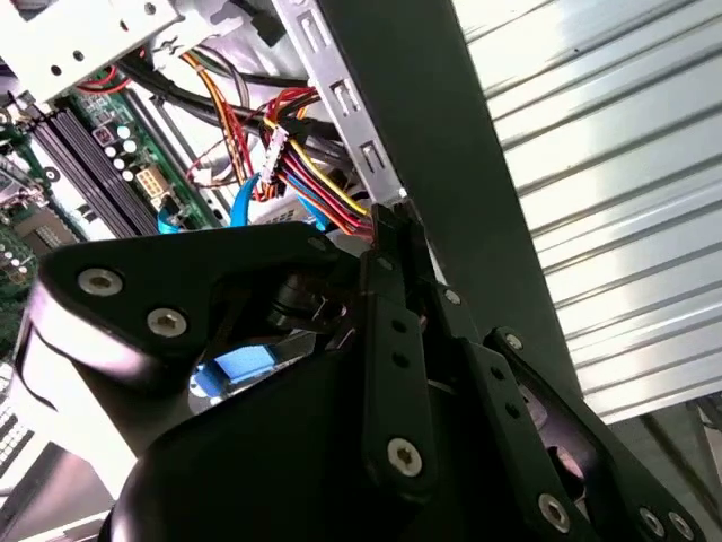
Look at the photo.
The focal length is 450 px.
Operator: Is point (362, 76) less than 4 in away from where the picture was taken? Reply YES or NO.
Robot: NO
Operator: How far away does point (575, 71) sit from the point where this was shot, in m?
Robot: 0.303 m
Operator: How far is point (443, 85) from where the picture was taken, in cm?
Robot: 14.4 cm
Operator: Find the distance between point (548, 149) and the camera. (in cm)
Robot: 33.1 cm
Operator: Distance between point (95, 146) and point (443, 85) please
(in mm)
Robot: 260 mm
